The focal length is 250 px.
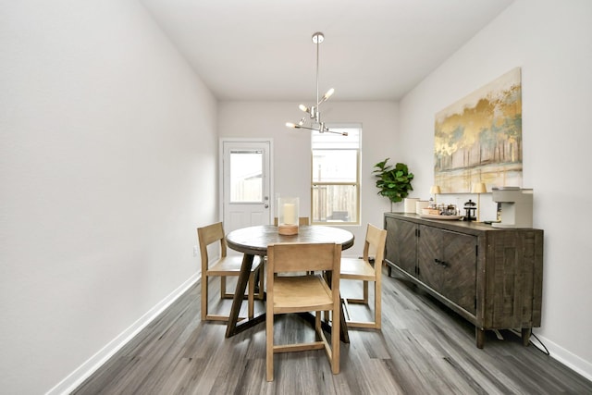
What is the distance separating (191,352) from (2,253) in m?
1.21

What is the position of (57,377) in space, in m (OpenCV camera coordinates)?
(-1.30, 0.98, 1.36)

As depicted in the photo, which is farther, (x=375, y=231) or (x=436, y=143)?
(x=436, y=143)

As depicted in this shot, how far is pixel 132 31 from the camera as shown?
6.65 feet

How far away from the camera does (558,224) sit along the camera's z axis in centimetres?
174

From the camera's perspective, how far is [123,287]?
190 centimetres

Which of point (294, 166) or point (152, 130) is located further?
point (294, 166)

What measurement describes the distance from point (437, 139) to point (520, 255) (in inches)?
71.0

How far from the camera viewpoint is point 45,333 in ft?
4.25

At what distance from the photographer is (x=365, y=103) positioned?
4363mm

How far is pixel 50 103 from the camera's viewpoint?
1327 millimetres

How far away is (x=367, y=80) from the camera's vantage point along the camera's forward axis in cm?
356

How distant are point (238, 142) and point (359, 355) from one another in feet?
11.9

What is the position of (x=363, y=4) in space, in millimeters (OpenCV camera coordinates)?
(570, -1645, 2121)

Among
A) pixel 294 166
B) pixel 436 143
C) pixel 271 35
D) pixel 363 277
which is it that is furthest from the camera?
pixel 294 166

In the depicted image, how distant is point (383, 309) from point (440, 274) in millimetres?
636

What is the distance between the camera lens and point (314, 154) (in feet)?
14.5

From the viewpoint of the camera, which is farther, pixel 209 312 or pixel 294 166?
pixel 294 166

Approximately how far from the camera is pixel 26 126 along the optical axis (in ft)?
3.97

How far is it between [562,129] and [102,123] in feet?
10.3

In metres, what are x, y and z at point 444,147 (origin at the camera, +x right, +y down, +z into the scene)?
(1.81, -0.61, 3.04)

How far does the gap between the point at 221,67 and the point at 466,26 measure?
274cm

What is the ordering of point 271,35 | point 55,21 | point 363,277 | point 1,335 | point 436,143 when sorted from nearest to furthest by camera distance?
point 1,335 < point 55,21 < point 363,277 < point 271,35 < point 436,143
